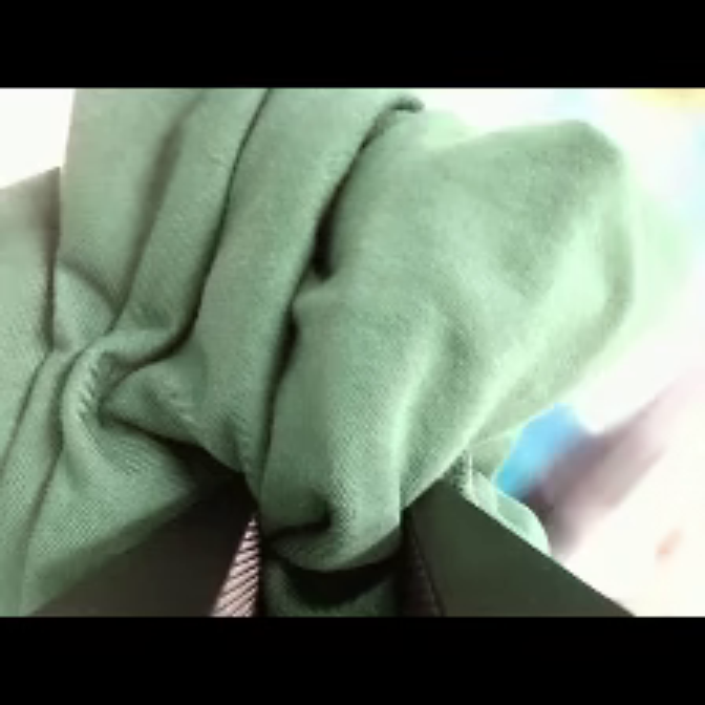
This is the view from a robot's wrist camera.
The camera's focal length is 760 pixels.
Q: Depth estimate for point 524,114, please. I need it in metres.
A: Its depth is about 0.439 metres.
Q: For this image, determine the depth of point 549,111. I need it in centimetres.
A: The camera is 45.0 centimetres from point 549,111.
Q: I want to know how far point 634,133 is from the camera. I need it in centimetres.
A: It's 49.1 centimetres away.
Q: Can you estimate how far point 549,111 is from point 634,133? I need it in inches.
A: I'd say 3.1 inches.
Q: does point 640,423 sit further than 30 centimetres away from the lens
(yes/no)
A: yes
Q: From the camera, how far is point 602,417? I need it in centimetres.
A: I'd estimate 51.8 centimetres.
